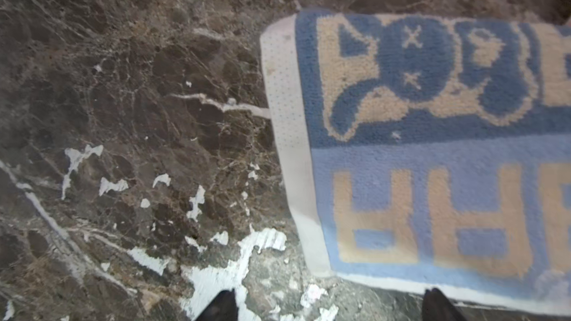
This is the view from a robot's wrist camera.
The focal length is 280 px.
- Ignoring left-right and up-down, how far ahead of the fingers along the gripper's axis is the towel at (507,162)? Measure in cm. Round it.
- 4cm
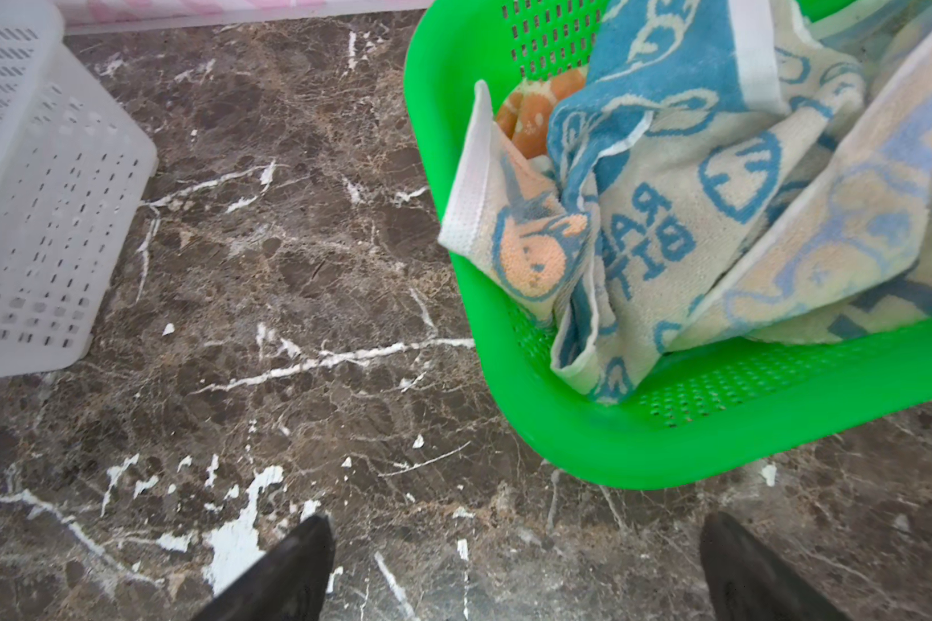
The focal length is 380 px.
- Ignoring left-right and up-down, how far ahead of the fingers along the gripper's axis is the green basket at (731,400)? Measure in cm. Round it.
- 7cm
